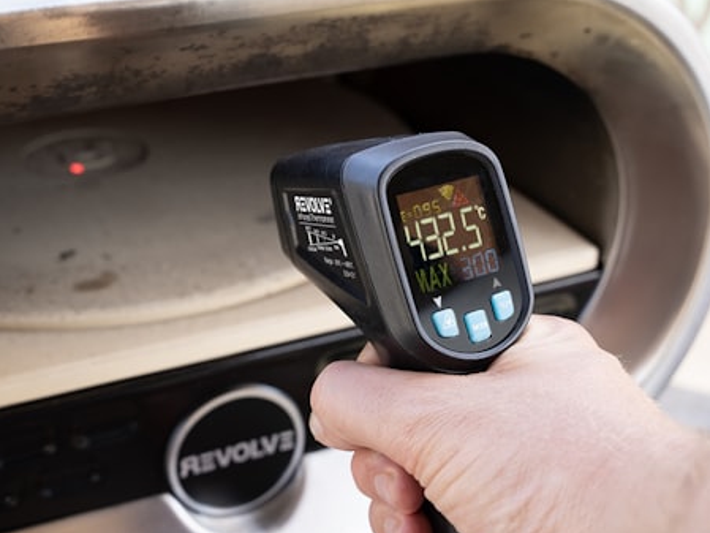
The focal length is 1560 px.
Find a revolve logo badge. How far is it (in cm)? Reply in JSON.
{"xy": [236, 451], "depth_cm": 61.8}
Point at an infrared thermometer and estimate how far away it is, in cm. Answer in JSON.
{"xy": [427, 318], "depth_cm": 47.7}
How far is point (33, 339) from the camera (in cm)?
58.7
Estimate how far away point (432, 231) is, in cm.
47.9
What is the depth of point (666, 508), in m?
0.444
